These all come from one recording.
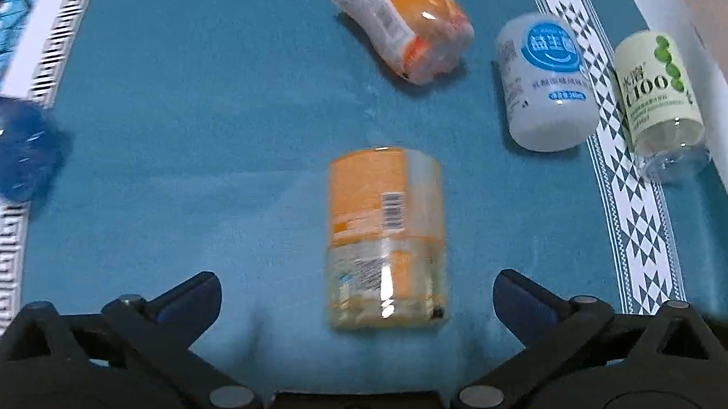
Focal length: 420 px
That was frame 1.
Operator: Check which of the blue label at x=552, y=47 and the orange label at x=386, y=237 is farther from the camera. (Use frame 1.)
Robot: Between the blue label at x=552, y=47 and the orange label at x=386, y=237, the more distant from the lens is the blue label.
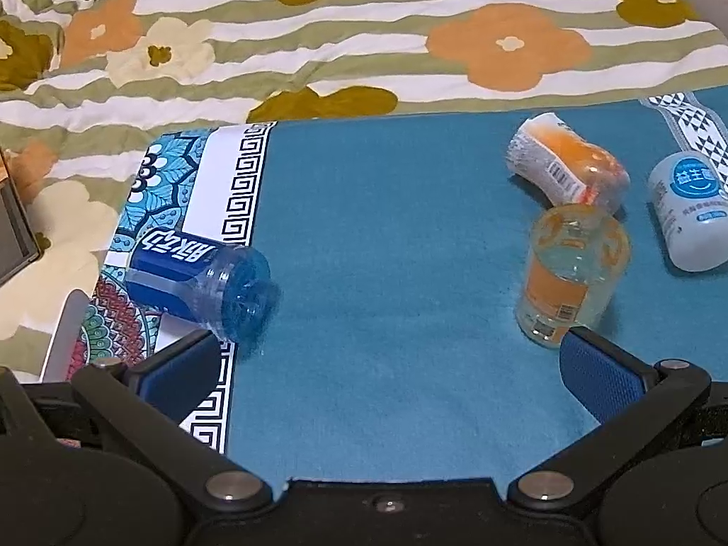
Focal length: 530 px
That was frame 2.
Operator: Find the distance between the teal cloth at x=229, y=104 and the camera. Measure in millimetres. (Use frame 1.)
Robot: Measured from the camera, the teal cloth at x=229, y=104 is 260 millimeters away.
